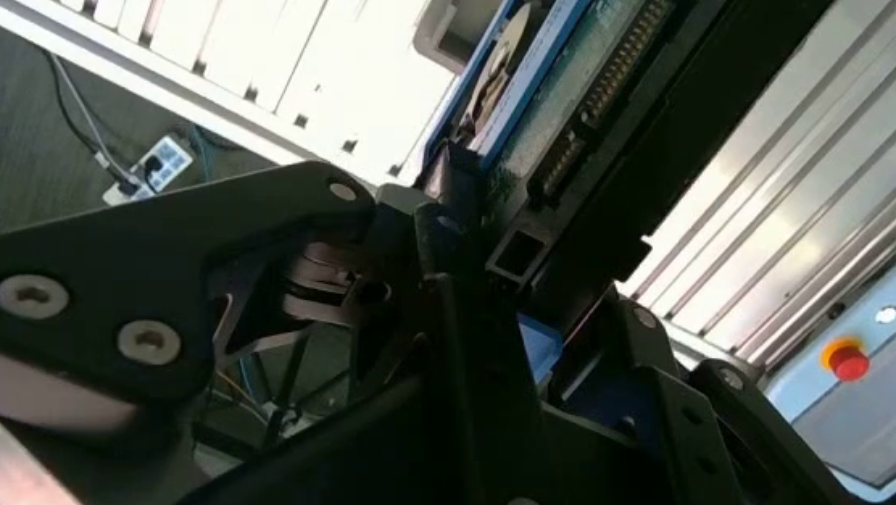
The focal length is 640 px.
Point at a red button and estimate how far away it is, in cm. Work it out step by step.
Location: (850, 363)
Opposite edges: (836, 348), (861, 378)
Size in pixels = sqrt((861 - 836)^2 + (378 - 348)^2) = 39 px
Real size: about 3.2 cm
Distance from the camera = focal length * real size / size in pixels = 640 * 3.2 / 39 = 52.5 cm
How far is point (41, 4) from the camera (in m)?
0.434
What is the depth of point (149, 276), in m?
0.078
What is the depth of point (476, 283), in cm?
10.4
